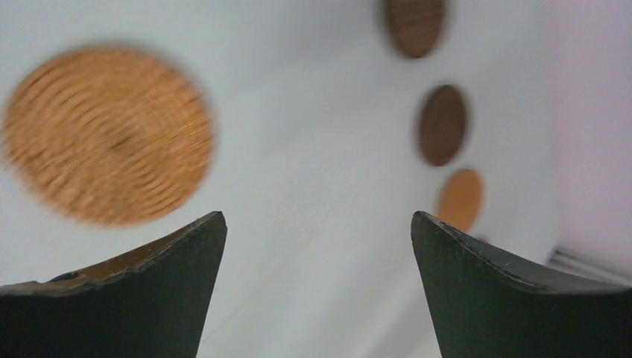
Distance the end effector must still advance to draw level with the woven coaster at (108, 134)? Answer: 6.3 centimetres
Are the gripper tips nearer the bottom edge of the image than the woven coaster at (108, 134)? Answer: yes
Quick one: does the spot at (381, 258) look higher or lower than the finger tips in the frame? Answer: lower
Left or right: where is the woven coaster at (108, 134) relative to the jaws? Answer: left
